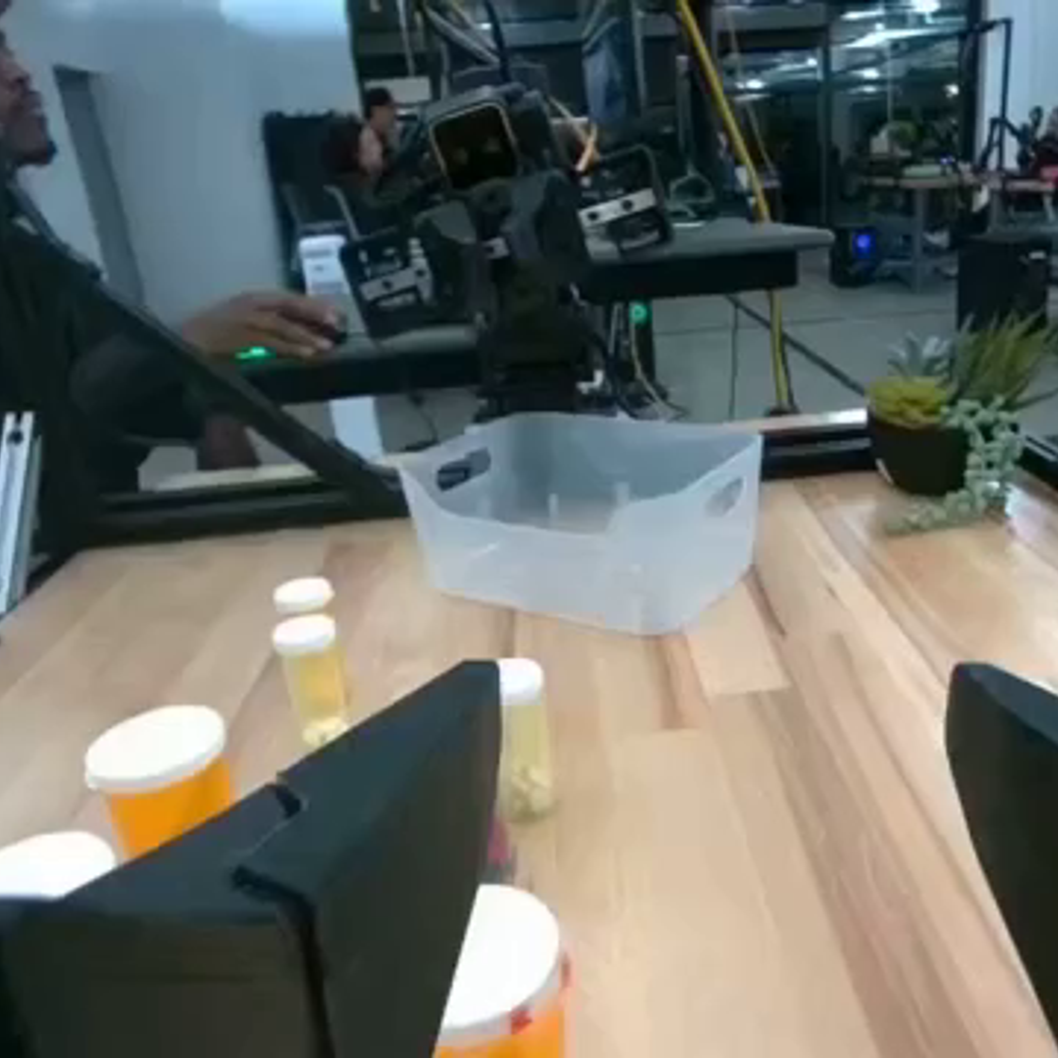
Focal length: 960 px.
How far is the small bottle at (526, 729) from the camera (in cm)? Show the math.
Actual size ≈ 6.7 cm
Endpoints: (526, 659), (526, 818)
Size in pixels = 818 − 659 = 159 px
Depth = focal length × actual size ÷ size in pixels = 960 × 6.7 ÷ 159 = 40.5 cm
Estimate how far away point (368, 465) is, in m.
0.74
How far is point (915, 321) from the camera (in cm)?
468.3
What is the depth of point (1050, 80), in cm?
463.7
